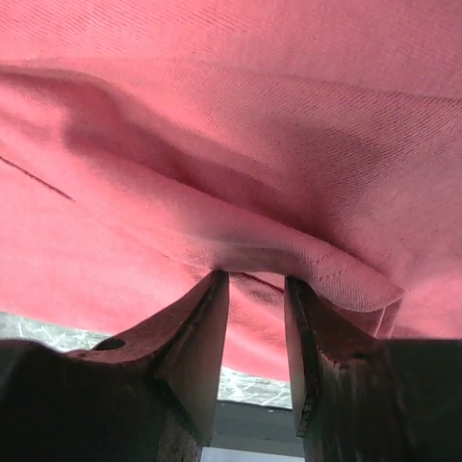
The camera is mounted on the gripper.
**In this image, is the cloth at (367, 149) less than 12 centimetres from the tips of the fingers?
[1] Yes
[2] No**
1

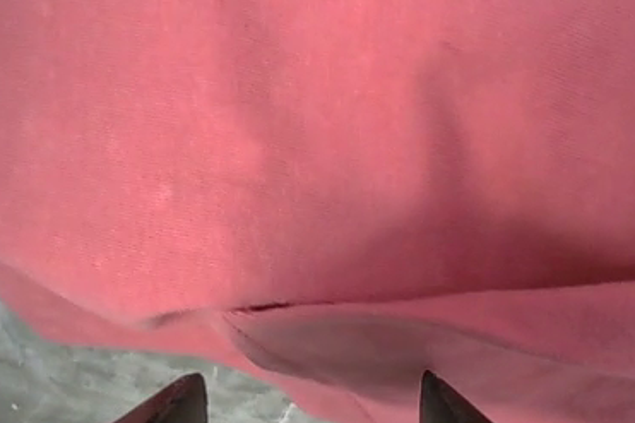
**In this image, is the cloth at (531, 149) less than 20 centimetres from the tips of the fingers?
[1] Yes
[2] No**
1

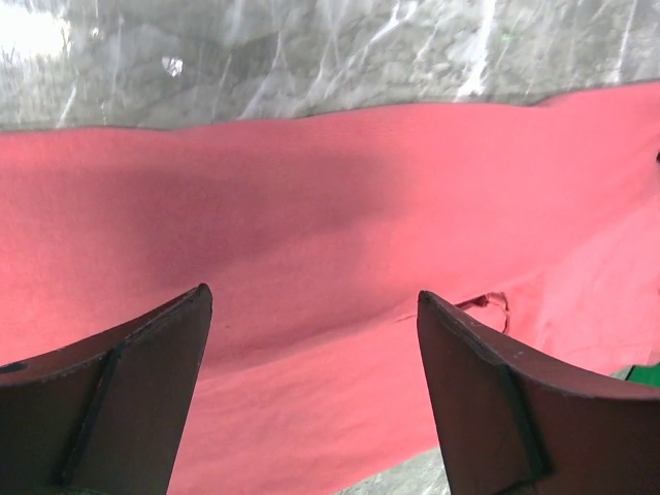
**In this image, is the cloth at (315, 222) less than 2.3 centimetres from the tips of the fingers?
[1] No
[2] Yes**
1

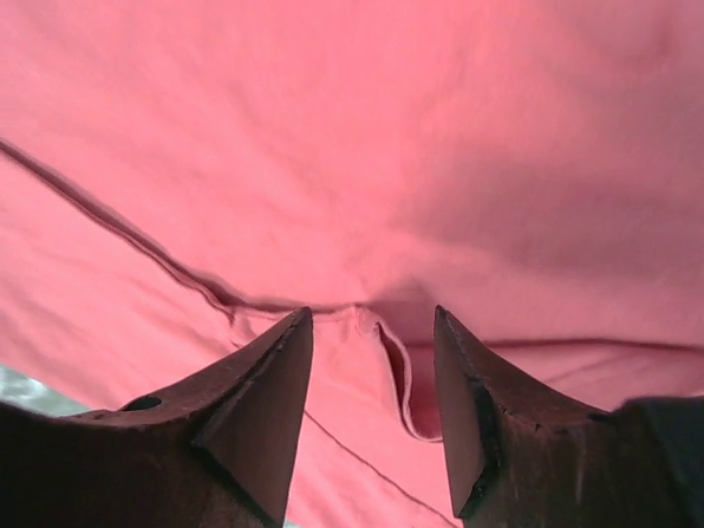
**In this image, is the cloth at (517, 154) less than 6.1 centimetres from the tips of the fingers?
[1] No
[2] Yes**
1

